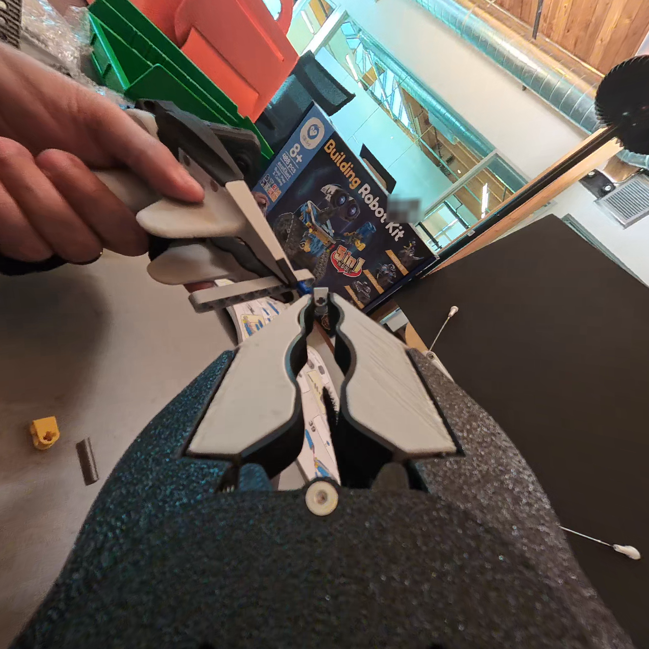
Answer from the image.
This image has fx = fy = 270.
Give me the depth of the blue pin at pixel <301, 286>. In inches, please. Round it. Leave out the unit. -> 6
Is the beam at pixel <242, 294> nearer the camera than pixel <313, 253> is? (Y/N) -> Y.
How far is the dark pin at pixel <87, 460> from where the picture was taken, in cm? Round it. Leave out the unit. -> 15
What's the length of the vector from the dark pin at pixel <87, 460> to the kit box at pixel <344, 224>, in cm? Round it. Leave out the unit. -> 42
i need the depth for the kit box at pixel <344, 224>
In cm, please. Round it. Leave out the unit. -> 45
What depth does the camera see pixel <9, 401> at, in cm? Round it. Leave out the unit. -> 14
